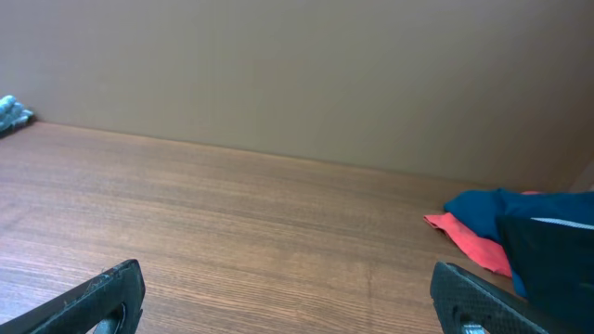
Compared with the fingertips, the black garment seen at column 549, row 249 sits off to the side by 296mm right.
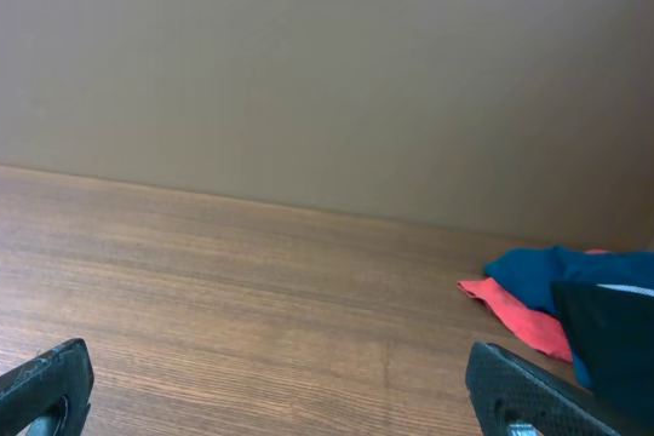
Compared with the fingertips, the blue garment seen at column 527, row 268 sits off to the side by 271mm right.
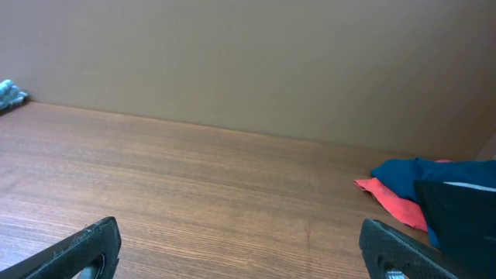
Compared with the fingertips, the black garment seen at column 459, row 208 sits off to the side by 296mm right.
